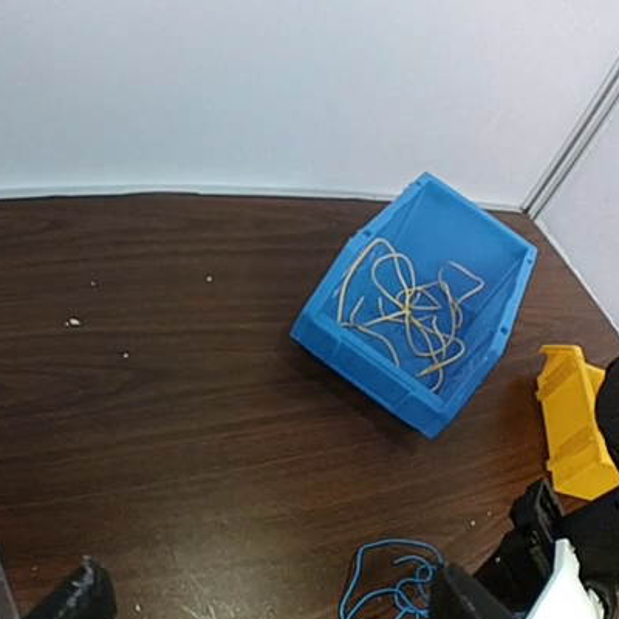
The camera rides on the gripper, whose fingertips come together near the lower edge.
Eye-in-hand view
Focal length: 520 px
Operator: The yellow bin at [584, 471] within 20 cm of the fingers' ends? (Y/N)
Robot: N.
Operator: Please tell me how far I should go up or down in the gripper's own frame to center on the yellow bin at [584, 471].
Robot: Down by 20.7 cm.
